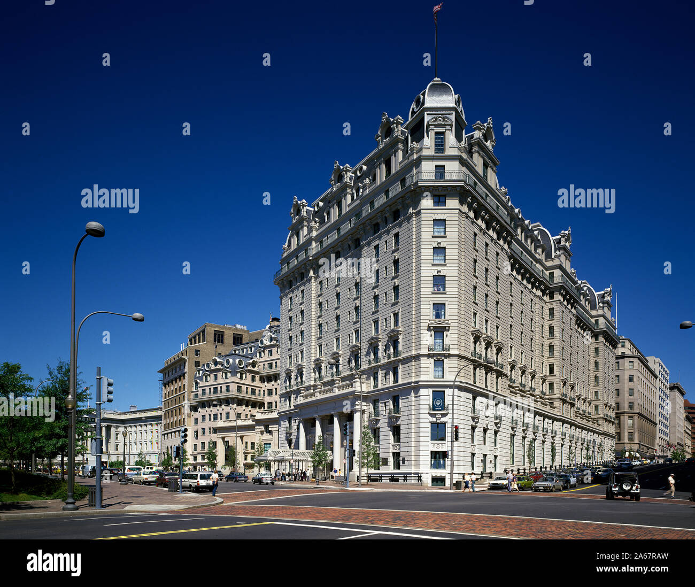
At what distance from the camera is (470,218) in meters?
65.8

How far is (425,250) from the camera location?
6244cm

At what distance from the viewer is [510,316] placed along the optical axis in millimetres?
75062

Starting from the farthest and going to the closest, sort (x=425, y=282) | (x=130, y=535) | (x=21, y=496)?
(x=425, y=282) > (x=21, y=496) > (x=130, y=535)

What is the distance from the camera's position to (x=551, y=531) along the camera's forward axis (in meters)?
16.2

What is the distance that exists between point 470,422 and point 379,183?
1129 inches

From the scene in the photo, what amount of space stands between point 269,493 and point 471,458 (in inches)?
1143

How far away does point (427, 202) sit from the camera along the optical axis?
63406mm

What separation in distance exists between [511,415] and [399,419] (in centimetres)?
1794

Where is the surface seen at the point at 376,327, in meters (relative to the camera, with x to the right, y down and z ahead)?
(3.28, 3.89, 68.50)

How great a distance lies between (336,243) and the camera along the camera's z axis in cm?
7881

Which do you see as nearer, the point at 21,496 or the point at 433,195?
the point at 21,496

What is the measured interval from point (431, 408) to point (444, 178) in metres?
23.6

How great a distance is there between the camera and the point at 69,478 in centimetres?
2475

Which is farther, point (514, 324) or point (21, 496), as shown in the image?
point (514, 324)

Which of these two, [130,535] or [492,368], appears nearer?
[130,535]

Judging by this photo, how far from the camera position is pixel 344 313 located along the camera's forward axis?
75188mm

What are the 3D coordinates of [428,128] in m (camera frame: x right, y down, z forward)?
(8.67, -17.65, 65.06)

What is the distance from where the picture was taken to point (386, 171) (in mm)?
70562

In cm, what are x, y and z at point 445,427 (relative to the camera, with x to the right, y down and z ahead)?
(954, 1302, 5909)

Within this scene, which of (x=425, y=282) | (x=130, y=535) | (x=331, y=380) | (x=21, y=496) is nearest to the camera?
(x=130, y=535)

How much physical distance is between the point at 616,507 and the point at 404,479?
34.3 meters

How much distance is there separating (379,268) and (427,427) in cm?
1924
